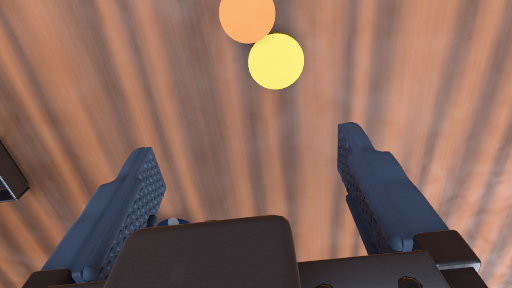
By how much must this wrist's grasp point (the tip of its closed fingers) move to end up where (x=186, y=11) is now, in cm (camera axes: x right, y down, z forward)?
(-5.2, -11.6, 8.6)

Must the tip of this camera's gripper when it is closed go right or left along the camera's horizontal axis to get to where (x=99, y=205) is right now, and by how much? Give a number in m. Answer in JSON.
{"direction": "left", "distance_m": 0.056}

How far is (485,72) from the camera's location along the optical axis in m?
0.27

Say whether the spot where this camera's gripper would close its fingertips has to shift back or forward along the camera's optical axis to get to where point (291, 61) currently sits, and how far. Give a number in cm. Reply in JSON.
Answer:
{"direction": "forward", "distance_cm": 9.7}

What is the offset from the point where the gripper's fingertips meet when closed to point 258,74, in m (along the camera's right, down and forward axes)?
(0.007, -0.068, 0.103)

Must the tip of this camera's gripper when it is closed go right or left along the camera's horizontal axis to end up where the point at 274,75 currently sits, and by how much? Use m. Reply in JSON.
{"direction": "right", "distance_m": 0.021}

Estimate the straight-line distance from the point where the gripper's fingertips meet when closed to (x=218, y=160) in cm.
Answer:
16.5

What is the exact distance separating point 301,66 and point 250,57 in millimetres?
45

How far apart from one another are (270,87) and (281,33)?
0.153ft

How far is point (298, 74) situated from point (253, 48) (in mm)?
45

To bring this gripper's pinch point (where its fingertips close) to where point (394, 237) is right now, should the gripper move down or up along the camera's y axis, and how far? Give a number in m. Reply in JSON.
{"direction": "down", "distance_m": 0.020}

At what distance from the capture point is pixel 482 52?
263mm

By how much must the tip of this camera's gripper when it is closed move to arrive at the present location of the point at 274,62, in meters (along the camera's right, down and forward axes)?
(0.021, -0.077, 0.098)

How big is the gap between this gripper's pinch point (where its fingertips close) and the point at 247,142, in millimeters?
150

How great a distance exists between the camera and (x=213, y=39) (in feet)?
0.84

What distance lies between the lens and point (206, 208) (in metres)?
0.35

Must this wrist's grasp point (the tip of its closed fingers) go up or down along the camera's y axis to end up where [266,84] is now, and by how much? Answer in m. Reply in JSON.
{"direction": "up", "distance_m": 0.060}

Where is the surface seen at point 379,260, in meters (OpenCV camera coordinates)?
(0.028, 0.027, 0.068)

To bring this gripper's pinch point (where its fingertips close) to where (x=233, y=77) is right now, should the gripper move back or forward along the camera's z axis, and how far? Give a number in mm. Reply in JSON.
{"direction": "forward", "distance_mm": 114}

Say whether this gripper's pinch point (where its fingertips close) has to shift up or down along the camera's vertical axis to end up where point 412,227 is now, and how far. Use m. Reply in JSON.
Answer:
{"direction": "down", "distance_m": 0.017}
